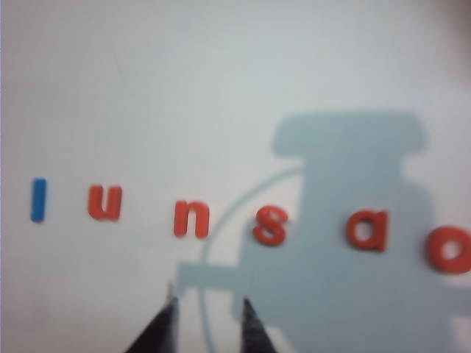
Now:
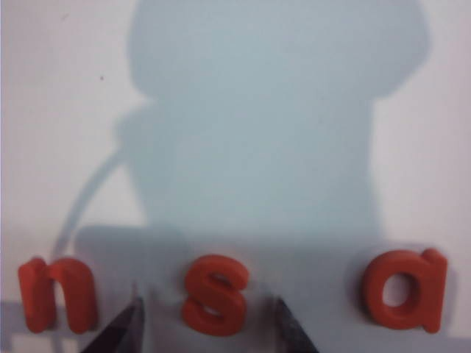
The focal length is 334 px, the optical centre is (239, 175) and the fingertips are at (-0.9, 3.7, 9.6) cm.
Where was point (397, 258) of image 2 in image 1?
[363, 212]
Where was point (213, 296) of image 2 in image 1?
[270, 223]
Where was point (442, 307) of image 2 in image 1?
[386, 239]
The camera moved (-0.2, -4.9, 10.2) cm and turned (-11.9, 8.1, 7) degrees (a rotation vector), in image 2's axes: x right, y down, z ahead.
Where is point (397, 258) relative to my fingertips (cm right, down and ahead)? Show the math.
Match in image 1: (363, 212)
Lens distortion: small
With the camera's turn undone = (363, 212) rotated by (11.9, -8.1, -7) degrees = (311, 130)
Shift in y = 130 - 258 = -128 px
Pixels from centre = 130 - 175 = -45 px
Depth = (focal length * move down - pixels from centre * move ahead) / shift = (334 * (-4.9) - (-45) * 10.2) / (-128) = (-1636.6 - (-459)) / (-128) = -1177.6 / (-128) = 9.2 cm
Right of the camera = (x - centre x) * depth / focal length = (397 - 239) * 9.2 / 334 = 4.4 cm
Down from the camera = (y - centre y) * depth / focal length = (258 - 175) * 9.2 / 334 = 2.3 cm
From the fingertips = (right, down, depth) - fingertips = (4.4, 2.3, 9.2) - (-0.9, 3.7, 9.6) = (5.3, -1.4, -0.4) cm
Between the fingers? no
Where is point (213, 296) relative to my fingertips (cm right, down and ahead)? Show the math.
Match in image 1: (270, 223)
Lens distortion: small
With the camera's turn undone = (270, 223) rotated by (11.9, -8.1, -7) degrees = (224, 152)
Shift in y = 152 - 296 = -144 px
Pixels from centre = 152 - 175 = -23 px
Depth = (focal length * move down - pixels from centre * move ahead) / shift = (334 * (-4.9) - (-23) * 10.2) / (-144) = (-1636.6 - (-234.6)) / (-144) = -1402 / (-144) = 9.7 cm
Right of the camera = (x - centre x) * depth / focal length = (213 - 239) * 9.7 / 334 = -0.8 cm
Down from the camera = (y - centre y) * depth / focal length = (296 - 175) * 9.7 / 334 = 3.5 cm
From the fingertips = (right, down, depth) - fingertips = (-0.8, 3.5, 9.7) - (-0.9, 3.7, 9.6) = (0.1, -0.2, 0.1) cm
Between the fingers? yes
